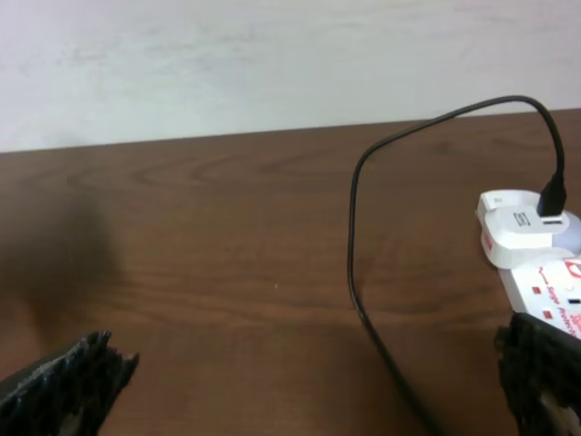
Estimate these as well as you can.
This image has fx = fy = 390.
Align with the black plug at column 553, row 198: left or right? right
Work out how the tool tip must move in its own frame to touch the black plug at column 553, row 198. 19.5 centimetres to the right, then 3.9 centimetres down, then 20.5 centimetres forward
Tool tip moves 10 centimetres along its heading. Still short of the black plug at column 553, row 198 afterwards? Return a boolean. true
